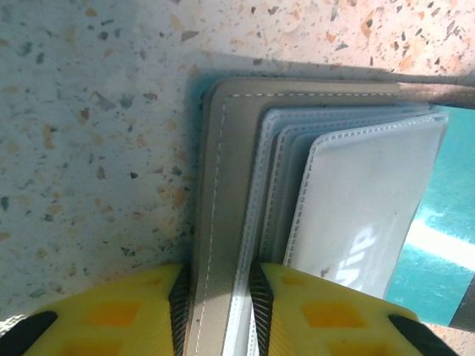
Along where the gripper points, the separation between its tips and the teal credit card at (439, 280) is 2.0 cm.
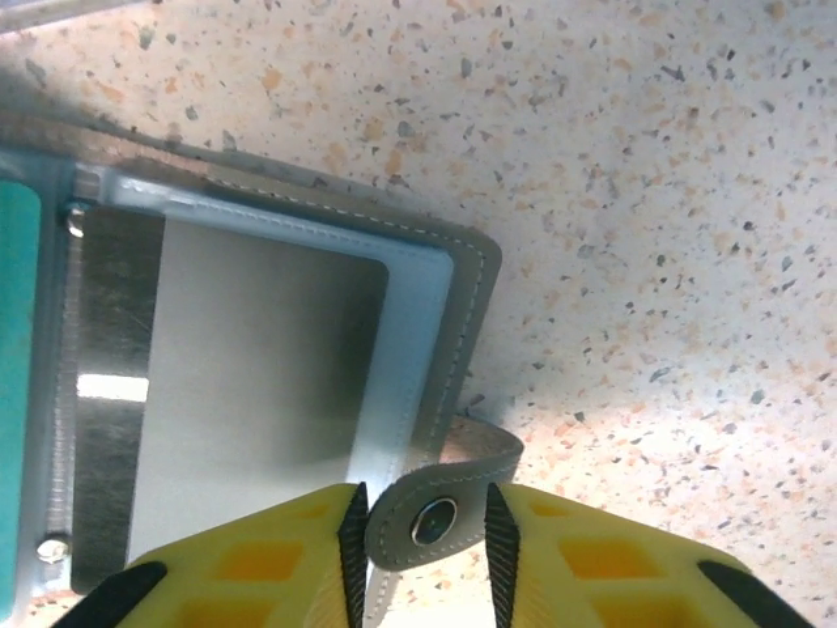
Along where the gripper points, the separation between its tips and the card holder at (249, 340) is 1.8 cm.
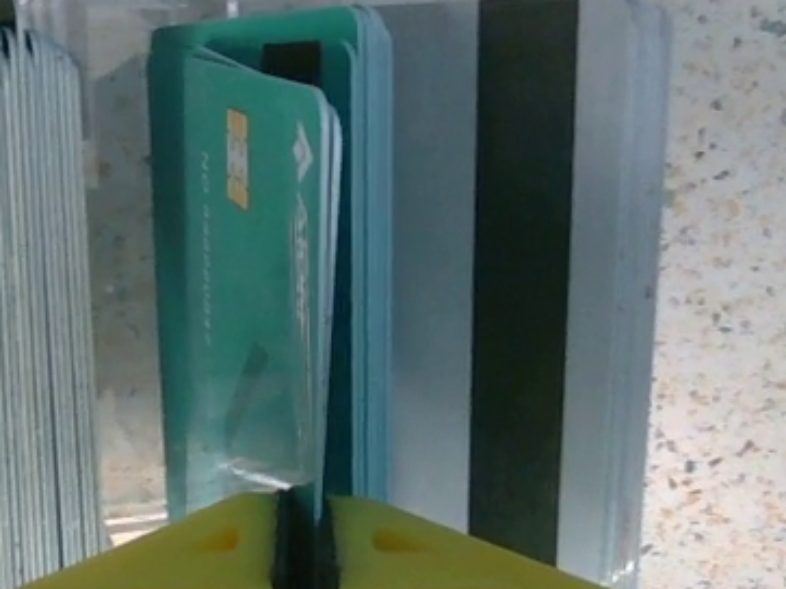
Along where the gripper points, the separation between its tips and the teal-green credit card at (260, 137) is 2.2 cm.
